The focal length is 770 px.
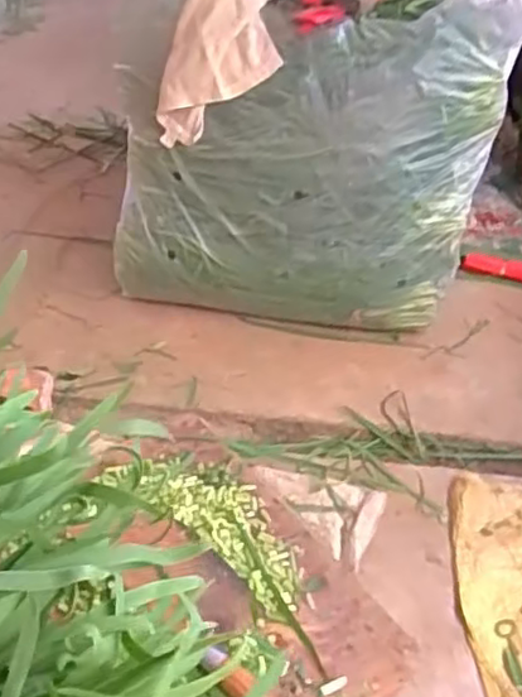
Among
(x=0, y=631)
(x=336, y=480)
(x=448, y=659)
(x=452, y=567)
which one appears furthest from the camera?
(x=336, y=480)

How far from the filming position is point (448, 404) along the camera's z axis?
1.240 metres

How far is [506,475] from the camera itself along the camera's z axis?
1121mm

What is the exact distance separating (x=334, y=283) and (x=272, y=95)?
0.324 m

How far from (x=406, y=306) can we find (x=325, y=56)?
0.433m

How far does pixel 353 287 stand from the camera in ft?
4.354

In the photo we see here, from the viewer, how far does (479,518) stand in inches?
40.67

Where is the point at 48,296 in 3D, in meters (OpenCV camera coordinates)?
(-0.390, -0.096, 1.397)

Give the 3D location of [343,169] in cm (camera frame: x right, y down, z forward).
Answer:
(13.2, -28.7, 125.6)

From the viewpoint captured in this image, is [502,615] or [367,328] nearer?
[502,615]

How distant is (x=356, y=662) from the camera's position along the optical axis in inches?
32.39

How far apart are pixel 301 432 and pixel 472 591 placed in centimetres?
33.8

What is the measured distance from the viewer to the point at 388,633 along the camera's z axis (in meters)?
0.858

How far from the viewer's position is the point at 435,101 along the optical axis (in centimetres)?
123.5

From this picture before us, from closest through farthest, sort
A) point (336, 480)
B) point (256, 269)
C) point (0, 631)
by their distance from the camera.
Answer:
1. point (0, 631)
2. point (336, 480)
3. point (256, 269)

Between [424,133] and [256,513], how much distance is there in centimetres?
66.8

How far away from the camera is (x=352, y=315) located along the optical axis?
1.355 m

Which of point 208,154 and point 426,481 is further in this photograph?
point 208,154

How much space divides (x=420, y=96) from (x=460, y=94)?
0.063 meters

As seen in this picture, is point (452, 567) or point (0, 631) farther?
point (452, 567)

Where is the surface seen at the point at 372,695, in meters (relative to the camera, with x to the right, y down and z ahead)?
(0.113, 0.353, 0.803)

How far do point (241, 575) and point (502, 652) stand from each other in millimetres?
298

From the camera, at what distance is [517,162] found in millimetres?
1988
